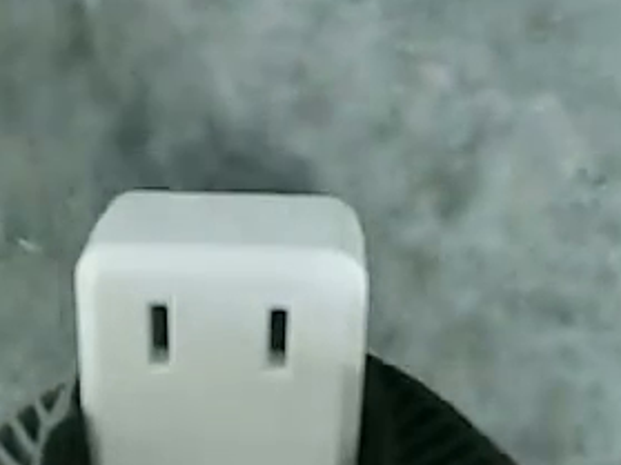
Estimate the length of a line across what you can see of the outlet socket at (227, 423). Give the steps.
Real size ≈ 3.0 cm
Edge pixels: (85, 423), (359, 423)
Size in the image = 359 − 85 = 274 px
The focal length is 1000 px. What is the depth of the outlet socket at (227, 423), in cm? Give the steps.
Distance from the camera = focal length × real size / size in the image = 1000 × 3.0 / 274 = 10.9 cm
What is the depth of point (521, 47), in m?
0.124
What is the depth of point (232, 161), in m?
0.131
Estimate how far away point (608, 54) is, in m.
0.124
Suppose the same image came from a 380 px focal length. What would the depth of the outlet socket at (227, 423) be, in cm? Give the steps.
Distance from the camera = focal length × real size / size in the image = 380 × 3.0 / 274 = 4.2 cm
